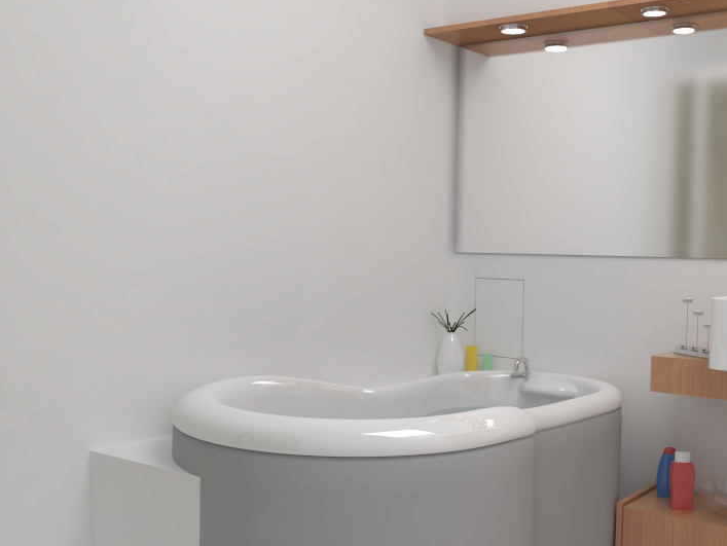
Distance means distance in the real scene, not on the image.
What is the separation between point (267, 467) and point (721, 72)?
2.21 metres

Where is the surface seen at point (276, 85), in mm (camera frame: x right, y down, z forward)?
(-290, -623, 3078)

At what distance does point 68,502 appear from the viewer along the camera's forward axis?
2.51 meters

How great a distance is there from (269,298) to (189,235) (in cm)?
40

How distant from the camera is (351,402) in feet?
10.1

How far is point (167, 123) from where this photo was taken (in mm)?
2732

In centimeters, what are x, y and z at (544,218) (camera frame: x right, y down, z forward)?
(74, -22, 369)

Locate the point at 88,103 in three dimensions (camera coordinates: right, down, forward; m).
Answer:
(-0.74, -0.46, 2.52)

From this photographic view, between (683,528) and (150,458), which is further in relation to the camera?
(683,528)

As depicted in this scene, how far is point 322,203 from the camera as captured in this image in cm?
328

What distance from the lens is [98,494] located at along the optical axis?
2535mm

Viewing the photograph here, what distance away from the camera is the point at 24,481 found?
2.40 metres

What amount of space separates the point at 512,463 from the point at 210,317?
109cm

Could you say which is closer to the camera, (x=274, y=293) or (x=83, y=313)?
(x=83, y=313)

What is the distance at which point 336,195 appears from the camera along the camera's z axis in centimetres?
334

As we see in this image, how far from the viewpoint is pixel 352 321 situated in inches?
135

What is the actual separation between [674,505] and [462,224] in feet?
4.83

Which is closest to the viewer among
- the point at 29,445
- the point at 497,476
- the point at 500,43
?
the point at 497,476

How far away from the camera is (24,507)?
2.40m

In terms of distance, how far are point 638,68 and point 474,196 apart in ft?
2.82

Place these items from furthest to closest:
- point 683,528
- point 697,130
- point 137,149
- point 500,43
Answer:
point 500,43, point 697,130, point 683,528, point 137,149

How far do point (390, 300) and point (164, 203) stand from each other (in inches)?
45.9

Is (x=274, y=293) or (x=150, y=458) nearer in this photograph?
(x=150, y=458)
